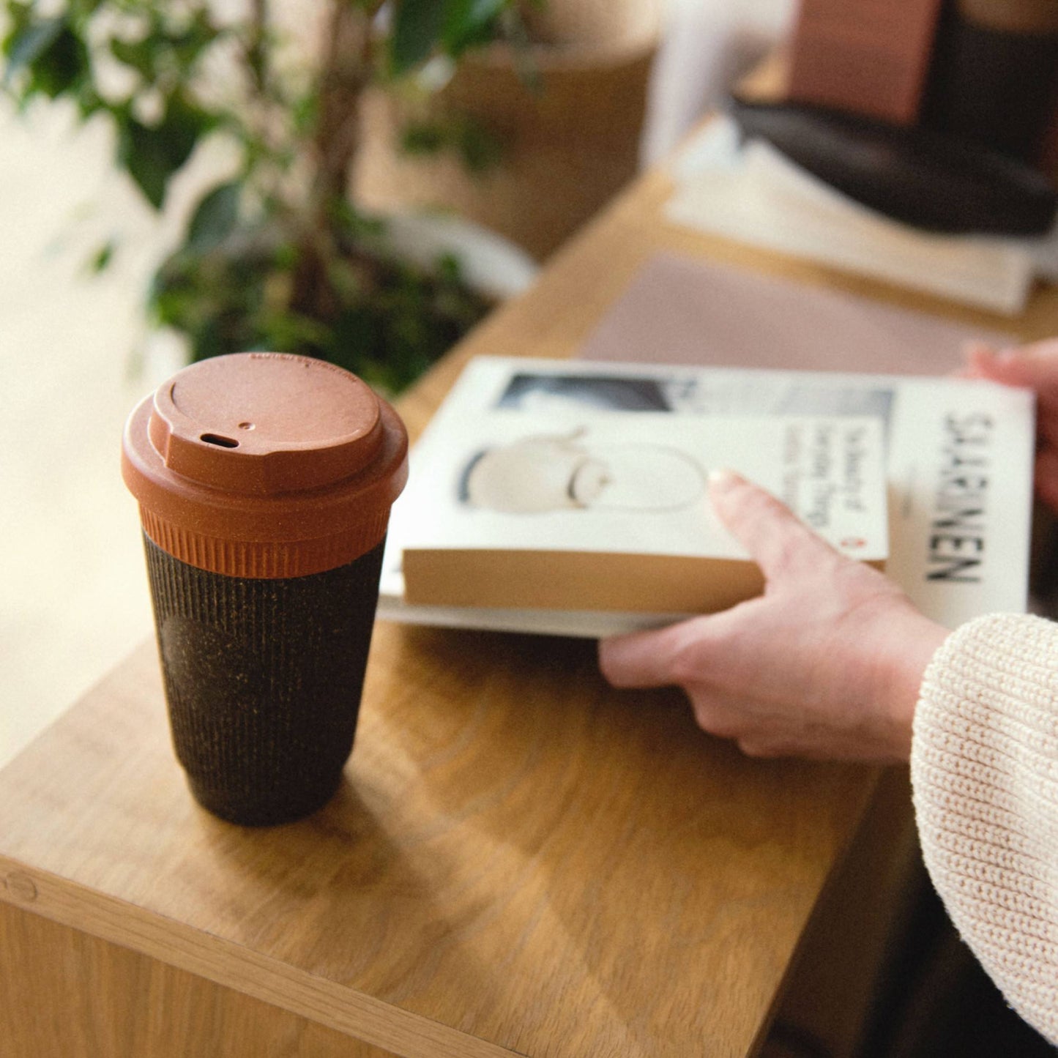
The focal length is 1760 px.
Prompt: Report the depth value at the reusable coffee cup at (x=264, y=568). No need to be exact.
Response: 0.57 metres

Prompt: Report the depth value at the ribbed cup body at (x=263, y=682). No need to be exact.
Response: 0.60 metres

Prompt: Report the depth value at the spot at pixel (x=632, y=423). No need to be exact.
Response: 0.78 metres

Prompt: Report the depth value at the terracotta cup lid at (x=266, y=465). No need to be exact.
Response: 0.55 metres

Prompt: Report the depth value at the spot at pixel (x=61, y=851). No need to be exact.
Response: 0.64 metres

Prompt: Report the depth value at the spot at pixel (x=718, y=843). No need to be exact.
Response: 0.68 metres

